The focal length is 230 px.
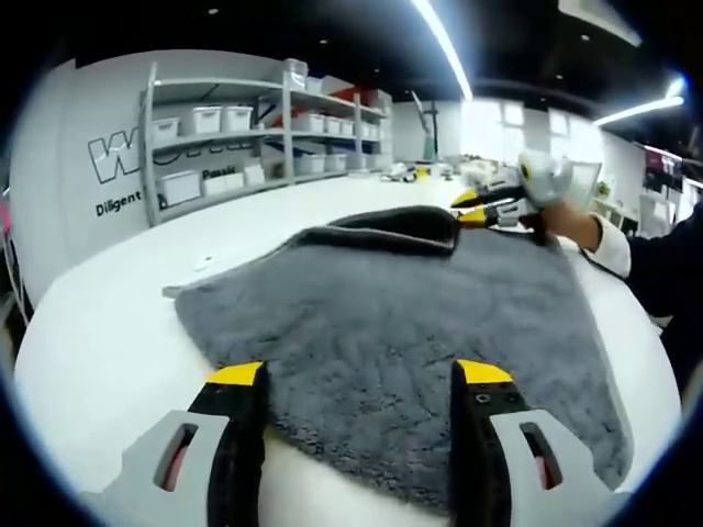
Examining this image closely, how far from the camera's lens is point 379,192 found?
74.6 cm

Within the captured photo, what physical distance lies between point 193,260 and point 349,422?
31.6cm

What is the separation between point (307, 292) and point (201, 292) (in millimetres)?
105

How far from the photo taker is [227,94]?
168.0 cm

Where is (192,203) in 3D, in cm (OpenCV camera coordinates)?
(-141.2, -53.0, 162.7)

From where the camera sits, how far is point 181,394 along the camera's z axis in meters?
0.100

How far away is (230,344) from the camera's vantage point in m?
0.137

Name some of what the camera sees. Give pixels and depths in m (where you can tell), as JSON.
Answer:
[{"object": "grey towel", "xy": [385, 329], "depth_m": 0.152}, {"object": "white table", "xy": [99, 340]}]

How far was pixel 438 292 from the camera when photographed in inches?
7.28

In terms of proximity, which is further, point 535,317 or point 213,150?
point 213,150

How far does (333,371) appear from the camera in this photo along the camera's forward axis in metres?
0.119

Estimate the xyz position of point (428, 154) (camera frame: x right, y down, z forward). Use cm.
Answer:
(67.1, -101.5, 191.4)

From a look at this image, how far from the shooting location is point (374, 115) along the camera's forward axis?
3752 millimetres

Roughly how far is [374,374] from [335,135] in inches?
129.19

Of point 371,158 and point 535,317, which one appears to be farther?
point 371,158

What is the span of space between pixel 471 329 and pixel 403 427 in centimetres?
8.8

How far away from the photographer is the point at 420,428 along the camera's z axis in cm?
8.3

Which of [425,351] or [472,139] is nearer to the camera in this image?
[425,351]
